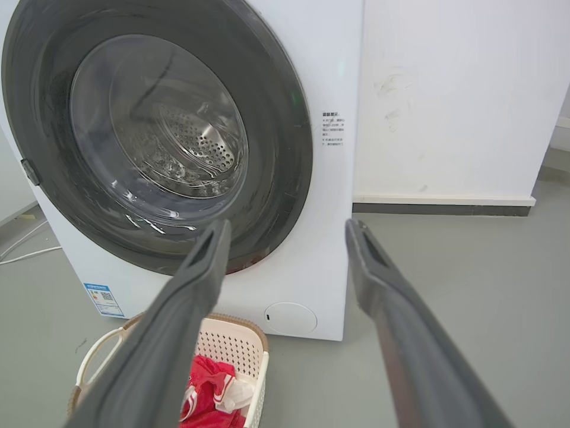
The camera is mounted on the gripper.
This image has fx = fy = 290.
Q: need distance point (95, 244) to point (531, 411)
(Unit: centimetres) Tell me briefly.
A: Taking depth into account, point (95, 244) and point (531, 411) are 91.6 centimetres apart.
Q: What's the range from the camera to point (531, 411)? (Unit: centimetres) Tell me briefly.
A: The depth of point (531, 411) is 53.1 centimetres.
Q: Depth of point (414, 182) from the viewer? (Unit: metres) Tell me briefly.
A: The camera is separated from point (414, 182) by 1.063 metres.
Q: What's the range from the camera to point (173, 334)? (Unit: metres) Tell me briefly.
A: The estimated depth of point (173, 334) from the camera is 0.070 metres.
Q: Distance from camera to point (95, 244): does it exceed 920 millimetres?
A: no
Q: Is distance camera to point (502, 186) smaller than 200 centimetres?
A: yes
